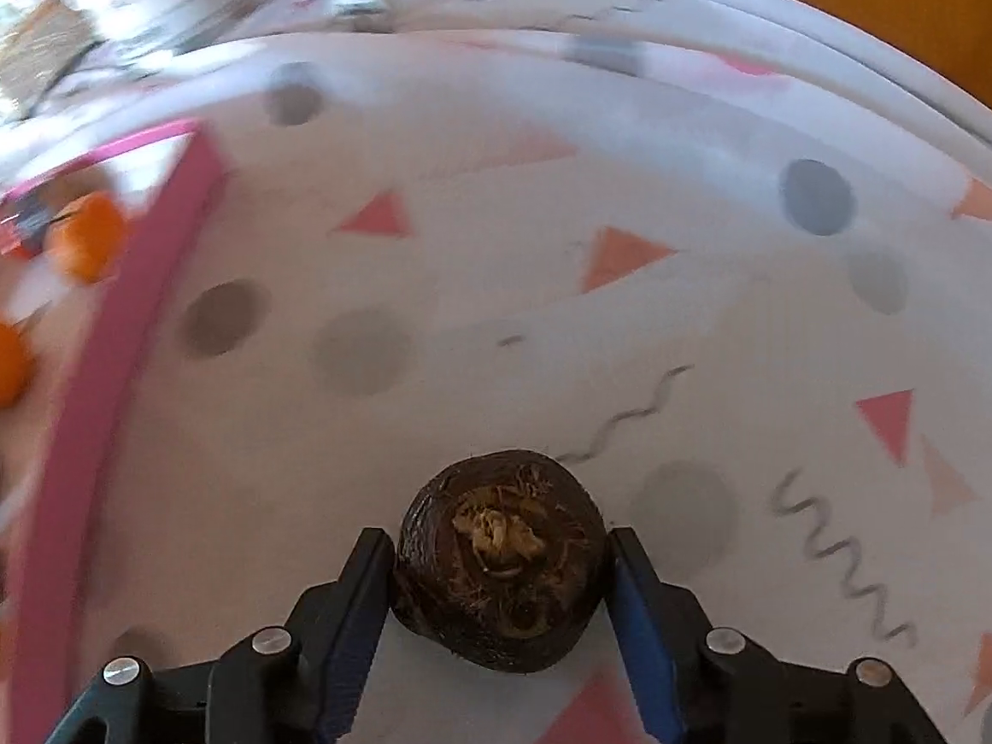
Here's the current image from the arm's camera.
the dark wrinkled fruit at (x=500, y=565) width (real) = 45 millimetres
